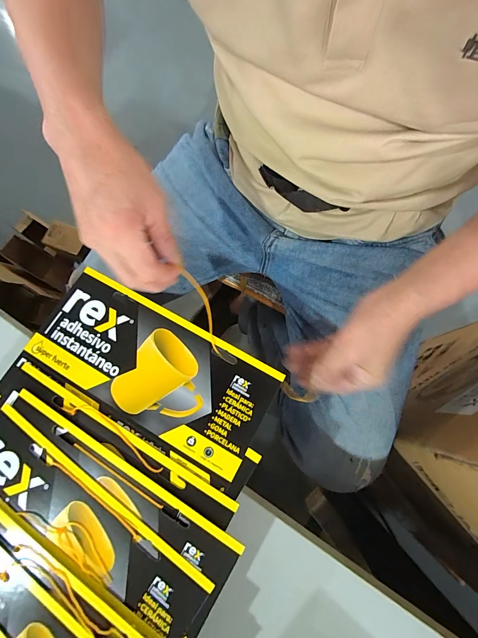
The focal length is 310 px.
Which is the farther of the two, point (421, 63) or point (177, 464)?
point (177, 464)

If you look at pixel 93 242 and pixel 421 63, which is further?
pixel 93 242

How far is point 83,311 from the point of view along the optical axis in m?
0.30

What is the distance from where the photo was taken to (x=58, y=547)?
23.5 centimetres

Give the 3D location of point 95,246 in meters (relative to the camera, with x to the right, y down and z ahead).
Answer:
(-0.112, -0.057, 0.240)

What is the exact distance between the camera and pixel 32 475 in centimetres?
25.1

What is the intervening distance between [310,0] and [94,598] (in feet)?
1.38

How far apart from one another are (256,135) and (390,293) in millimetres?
201

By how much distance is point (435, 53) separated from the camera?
7.02 inches

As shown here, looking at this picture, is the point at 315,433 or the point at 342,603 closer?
the point at 342,603

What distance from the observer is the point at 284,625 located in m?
0.26

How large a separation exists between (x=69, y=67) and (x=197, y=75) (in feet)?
4.40

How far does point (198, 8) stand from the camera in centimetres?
22.5

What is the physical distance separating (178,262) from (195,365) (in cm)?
9.5

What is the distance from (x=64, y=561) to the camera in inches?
9.15

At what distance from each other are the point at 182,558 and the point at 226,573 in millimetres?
35

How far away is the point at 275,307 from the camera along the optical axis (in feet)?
1.73

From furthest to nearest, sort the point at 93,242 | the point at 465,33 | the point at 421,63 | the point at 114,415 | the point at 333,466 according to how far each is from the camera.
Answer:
1. the point at 333,466
2. the point at 114,415
3. the point at 93,242
4. the point at 421,63
5. the point at 465,33

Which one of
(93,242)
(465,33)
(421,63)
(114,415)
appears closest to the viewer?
(465,33)

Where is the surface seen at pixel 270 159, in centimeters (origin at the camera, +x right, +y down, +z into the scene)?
(3.1, -15.5, 29.9)

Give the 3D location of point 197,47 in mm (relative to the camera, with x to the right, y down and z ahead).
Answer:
(-167, -1102, 1246)

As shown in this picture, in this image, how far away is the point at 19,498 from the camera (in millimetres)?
246

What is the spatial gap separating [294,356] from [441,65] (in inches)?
10.69
